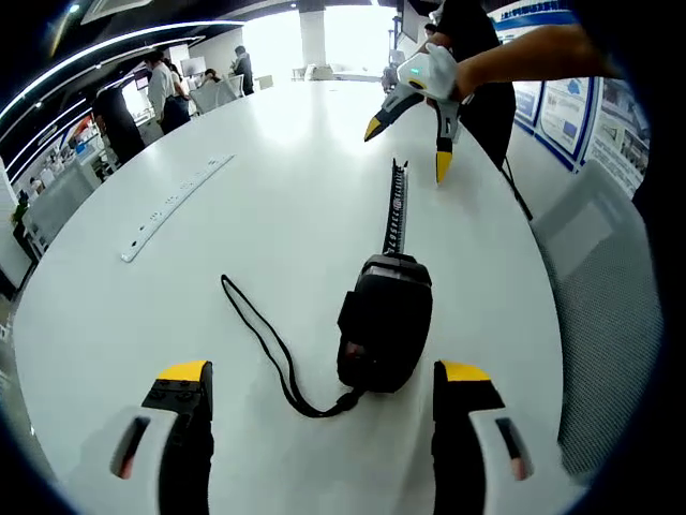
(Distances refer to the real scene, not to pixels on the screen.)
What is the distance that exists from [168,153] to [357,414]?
835mm

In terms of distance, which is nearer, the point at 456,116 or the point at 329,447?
the point at 329,447

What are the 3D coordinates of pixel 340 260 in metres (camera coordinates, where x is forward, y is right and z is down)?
(0.221, 0.008, 0.002)

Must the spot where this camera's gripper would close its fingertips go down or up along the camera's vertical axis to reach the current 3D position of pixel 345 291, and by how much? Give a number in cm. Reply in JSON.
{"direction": "up", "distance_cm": 2.9}

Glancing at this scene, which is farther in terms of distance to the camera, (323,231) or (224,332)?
(323,231)

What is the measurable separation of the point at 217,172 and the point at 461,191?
436 millimetres

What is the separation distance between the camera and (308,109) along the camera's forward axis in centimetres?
63.1

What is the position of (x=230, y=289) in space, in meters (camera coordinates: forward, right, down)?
(0.205, -0.100, 0.031)

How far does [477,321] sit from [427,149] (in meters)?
0.359

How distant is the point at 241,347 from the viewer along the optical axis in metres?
0.168

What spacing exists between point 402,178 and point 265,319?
0.270 meters

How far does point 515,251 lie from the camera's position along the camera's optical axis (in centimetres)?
21.4

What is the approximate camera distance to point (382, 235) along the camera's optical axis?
239 mm

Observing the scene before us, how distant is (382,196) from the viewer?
28.4cm

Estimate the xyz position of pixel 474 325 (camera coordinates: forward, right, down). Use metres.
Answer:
(0.166, 0.128, 0.061)

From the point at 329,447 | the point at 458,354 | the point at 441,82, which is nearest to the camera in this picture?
the point at 329,447

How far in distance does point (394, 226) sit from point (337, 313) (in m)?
0.122

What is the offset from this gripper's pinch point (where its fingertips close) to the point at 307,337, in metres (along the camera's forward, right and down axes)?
(0.057, -0.023, 0.005)

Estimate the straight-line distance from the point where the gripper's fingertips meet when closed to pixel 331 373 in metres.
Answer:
0.047

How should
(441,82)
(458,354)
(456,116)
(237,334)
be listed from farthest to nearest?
1. (456,116)
2. (441,82)
3. (237,334)
4. (458,354)

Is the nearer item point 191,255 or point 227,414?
point 227,414

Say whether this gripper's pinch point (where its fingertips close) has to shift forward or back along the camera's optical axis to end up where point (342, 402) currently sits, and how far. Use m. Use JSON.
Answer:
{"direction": "forward", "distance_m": 0.021}

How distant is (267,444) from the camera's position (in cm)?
11.6

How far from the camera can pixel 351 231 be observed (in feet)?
0.805

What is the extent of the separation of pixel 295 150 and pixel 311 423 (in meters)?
0.427

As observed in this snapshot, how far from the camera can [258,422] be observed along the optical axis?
0.128 metres

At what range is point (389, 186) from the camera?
301 millimetres
